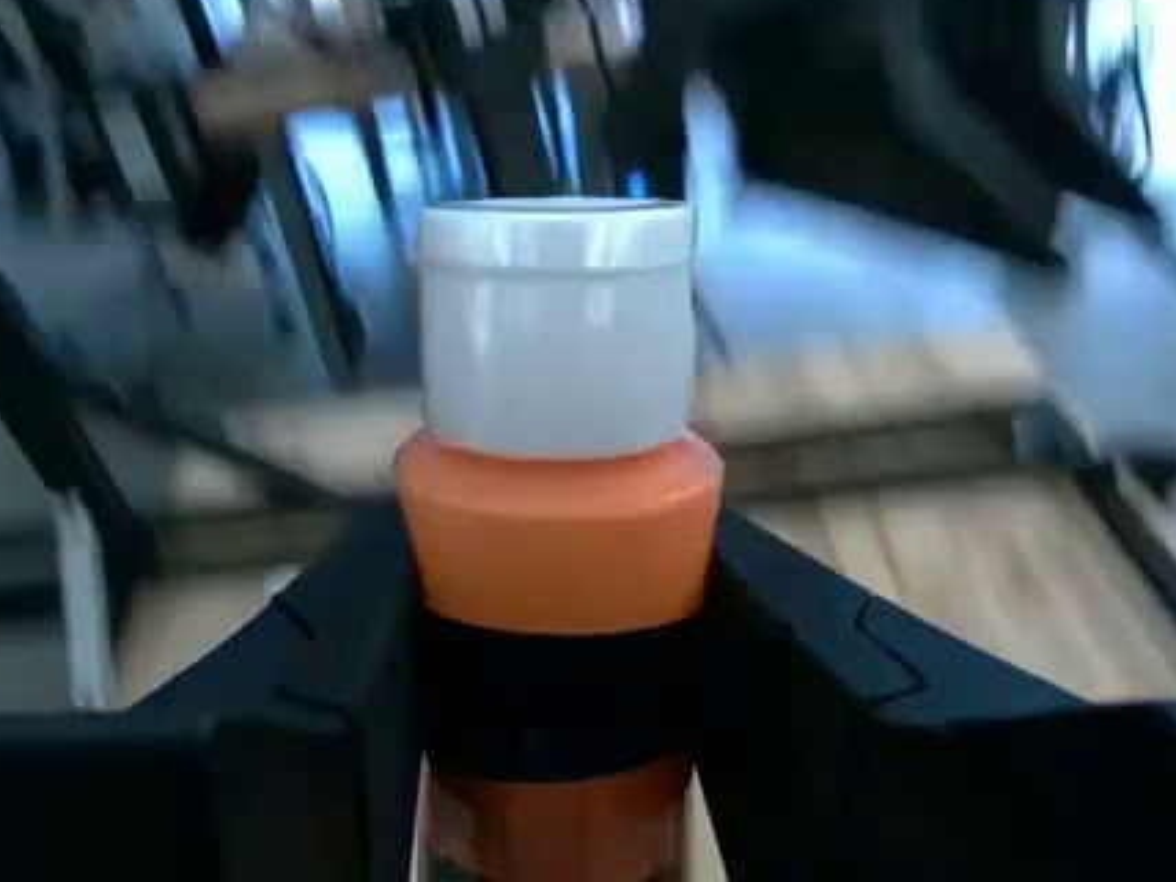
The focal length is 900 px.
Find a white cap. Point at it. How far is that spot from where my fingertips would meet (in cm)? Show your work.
Where the fingertips would meet: at (566, 530), depth ≈ 10.9 cm
White cap: at (556, 320), depth ≈ 7.7 cm
Ahead = object depth - fingertip depth = 7.7 - 10.9 = -3.2 cm
Right of the fingertips ≈ -0.4 cm
Down from the fingertips ≈ -2.3 cm
Total distance = √(ahead² + right² + down²) = √((-3.2)² + (-0.4)² + (-2.3)²) = 4.0 cm
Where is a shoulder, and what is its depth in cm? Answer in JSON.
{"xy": [559, 539], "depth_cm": 7.6}
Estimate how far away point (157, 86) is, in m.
1.659
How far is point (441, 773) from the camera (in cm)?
8.7
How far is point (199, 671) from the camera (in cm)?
6.5
